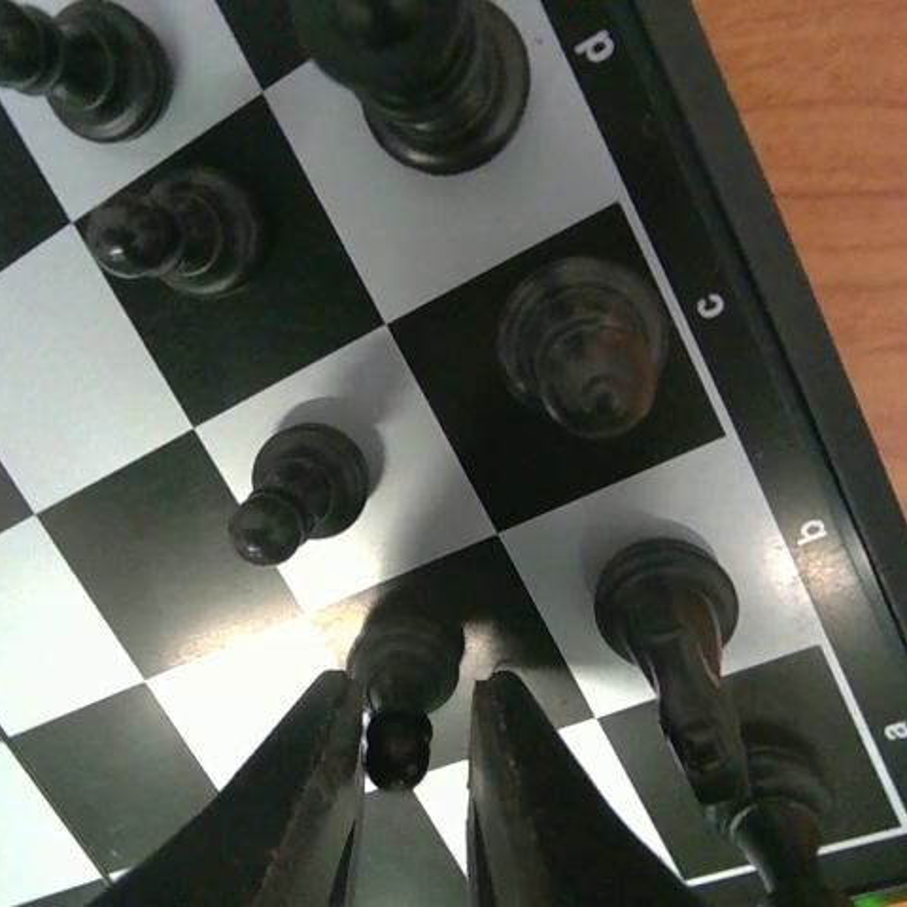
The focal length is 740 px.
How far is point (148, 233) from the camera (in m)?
0.07
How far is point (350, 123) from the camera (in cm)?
8.9
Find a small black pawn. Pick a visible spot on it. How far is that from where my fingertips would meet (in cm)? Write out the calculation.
Where the fingertips would meet: at (424, 714), depth ≈ 9.5 cm
Small black pawn: at (191, 235), depth ≈ 8.3 cm
Forward = object depth − fingertip depth = 8.3 − 9.5 = -1.2 cm
Right of the fingertips ≈ -2.7 cm
Down from the fingertips ≈ -5.8 cm
Distance = √(forward² + right² + down²) = √((-1.2)² + (-2.7)² + (-5.8)²) = 6.5 cm
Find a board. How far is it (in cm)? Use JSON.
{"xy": [51, 662], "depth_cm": 12.1}
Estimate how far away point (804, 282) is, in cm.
8.6
